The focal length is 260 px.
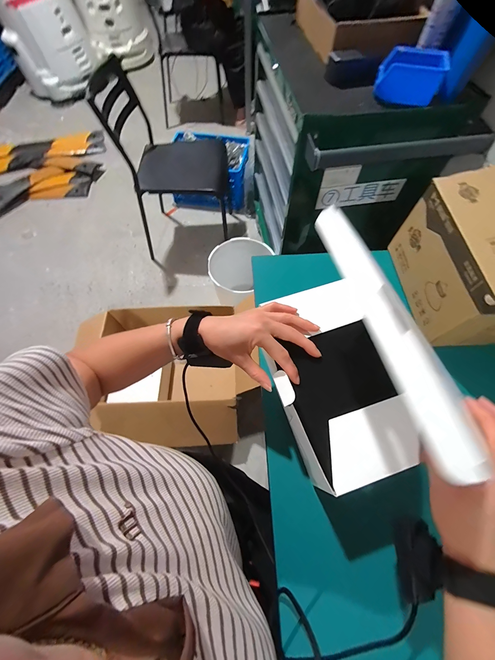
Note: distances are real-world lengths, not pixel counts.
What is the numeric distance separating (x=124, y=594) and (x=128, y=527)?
4.2cm

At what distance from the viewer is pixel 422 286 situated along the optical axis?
19.62 inches

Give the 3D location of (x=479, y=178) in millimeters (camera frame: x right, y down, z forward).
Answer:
(386, -251, 434)

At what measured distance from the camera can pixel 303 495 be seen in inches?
15.84

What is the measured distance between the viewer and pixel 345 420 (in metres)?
0.337

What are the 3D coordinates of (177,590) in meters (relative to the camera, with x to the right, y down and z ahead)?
(-0.052, 0.194, 0.195)

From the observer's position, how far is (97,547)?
0.579 ft

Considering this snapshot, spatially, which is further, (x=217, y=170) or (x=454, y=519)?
(x=217, y=170)

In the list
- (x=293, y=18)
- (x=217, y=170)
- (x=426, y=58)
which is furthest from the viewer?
(x=217, y=170)

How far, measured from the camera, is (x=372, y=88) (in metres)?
0.659

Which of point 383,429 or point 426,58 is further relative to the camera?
point 426,58

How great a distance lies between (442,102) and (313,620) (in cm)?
103.1

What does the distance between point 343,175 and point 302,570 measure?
2.863 feet

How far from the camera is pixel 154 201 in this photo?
5.249 feet

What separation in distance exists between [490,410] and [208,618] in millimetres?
328

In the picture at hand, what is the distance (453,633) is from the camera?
0.746 feet

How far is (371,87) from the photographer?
2.159 ft

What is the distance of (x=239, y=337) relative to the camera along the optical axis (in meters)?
0.334

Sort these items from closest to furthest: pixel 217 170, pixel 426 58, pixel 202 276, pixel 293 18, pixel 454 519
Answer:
pixel 454 519 → pixel 426 58 → pixel 293 18 → pixel 217 170 → pixel 202 276

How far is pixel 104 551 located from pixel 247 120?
247.6 cm

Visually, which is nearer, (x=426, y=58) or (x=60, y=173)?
(x=426, y=58)

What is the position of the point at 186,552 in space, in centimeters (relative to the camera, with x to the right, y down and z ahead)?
(-5.3, 19.4, 22.8)

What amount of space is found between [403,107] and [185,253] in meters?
1.190
